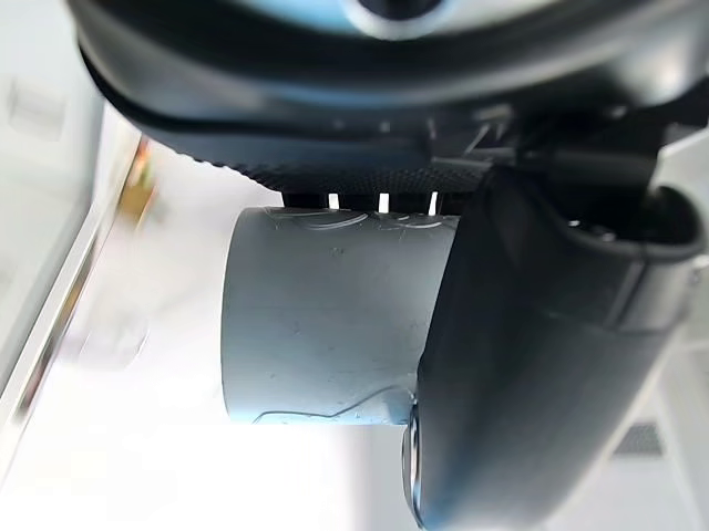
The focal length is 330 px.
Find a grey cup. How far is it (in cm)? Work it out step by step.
Location: (322, 322)
Endpoints: (331, 420), (342, 210)
Size in pixels = sqrt((342 - 331)**2 + (420 - 210)**2) = 210 px
Real size ~ 5.8 cm
Distance = focal length * real size / size in pixels = 330 * 5.8 / 210 = 9.1 cm
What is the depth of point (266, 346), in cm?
8.4
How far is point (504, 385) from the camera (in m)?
0.05
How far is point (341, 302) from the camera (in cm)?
8.5
